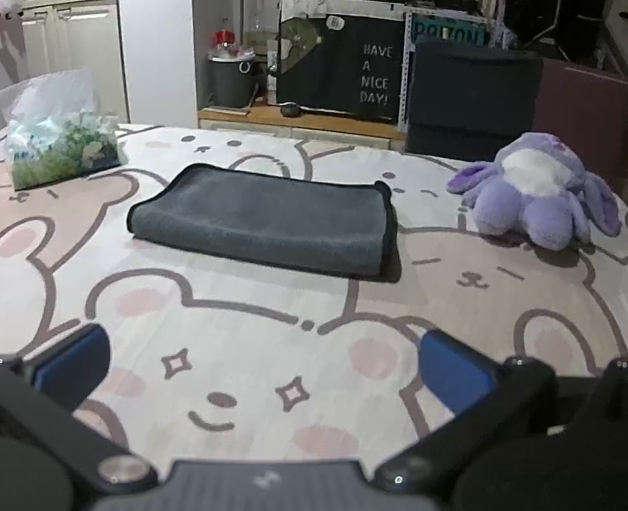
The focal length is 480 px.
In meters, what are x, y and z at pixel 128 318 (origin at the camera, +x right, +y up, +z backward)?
(-0.174, -0.062, -0.428)

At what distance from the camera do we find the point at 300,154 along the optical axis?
74.9cm

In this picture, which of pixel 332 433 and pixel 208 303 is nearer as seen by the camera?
pixel 332 433

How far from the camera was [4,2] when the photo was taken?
0.966 metres

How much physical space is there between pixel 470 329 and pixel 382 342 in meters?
0.091

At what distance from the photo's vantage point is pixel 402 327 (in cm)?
44.2

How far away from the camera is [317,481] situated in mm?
57

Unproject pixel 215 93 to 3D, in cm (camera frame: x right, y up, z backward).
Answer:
(-50.6, 84.1, -236.0)

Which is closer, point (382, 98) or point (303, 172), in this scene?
point (303, 172)

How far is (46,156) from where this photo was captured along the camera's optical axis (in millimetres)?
606

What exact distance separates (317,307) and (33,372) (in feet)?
1.239

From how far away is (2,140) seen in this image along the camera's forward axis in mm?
766

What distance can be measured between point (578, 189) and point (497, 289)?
8.84 inches

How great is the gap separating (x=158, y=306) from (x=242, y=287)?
8.7cm

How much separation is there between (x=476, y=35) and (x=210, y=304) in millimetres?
1976

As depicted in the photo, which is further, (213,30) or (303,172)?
(213,30)

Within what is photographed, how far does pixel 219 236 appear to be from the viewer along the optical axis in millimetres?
512

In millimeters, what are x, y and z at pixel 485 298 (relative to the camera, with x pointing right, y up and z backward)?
(181, -46, -482)

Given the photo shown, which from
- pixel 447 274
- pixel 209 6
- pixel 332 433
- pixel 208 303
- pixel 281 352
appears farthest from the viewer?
pixel 209 6

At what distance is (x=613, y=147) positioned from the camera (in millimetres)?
1761

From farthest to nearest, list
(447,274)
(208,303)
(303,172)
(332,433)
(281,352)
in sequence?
(303,172), (447,274), (208,303), (281,352), (332,433)

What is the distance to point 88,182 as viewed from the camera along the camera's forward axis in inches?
25.44

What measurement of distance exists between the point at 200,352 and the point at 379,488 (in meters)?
0.364
